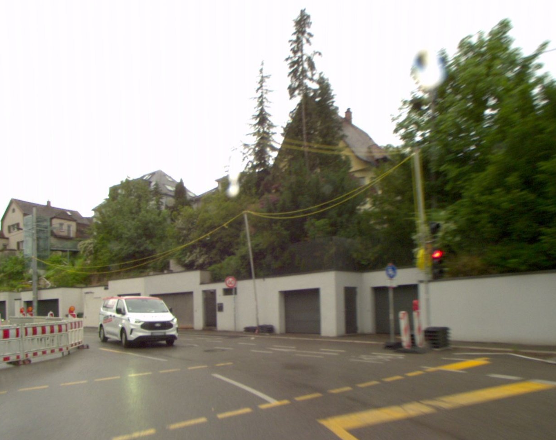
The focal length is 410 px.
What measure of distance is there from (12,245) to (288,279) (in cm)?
5773

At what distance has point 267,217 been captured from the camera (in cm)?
2118

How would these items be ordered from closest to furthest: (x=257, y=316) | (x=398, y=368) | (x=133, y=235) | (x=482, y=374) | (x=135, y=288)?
1. (x=482, y=374)
2. (x=398, y=368)
3. (x=257, y=316)
4. (x=135, y=288)
5. (x=133, y=235)

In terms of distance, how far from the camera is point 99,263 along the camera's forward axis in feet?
137

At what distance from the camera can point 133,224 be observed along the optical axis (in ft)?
127

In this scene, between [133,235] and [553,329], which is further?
[133,235]

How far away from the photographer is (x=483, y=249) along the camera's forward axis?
545 inches

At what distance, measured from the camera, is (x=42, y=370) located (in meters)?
9.94

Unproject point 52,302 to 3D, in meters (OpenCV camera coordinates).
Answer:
(-19.38, 6.92, 33.48)

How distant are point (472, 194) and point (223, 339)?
11202mm

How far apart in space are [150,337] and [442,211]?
11.8 metres

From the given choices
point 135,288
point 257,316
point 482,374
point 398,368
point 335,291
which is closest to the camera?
point 482,374

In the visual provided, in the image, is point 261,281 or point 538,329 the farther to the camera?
point 261,281

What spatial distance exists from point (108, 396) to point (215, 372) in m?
2.86

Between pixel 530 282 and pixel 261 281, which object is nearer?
pixel 530 282

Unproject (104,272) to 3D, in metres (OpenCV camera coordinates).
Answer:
(-18.27, 5.47, 41.91)

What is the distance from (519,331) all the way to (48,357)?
13.9m

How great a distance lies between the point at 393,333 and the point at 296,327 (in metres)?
4.38

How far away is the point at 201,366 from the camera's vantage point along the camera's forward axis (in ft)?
33.7

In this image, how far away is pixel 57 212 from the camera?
6422 cm

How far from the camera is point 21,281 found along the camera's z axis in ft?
155

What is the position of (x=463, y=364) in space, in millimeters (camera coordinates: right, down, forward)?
(4399, 3451, 9705)

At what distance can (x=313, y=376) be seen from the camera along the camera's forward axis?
28.0ft
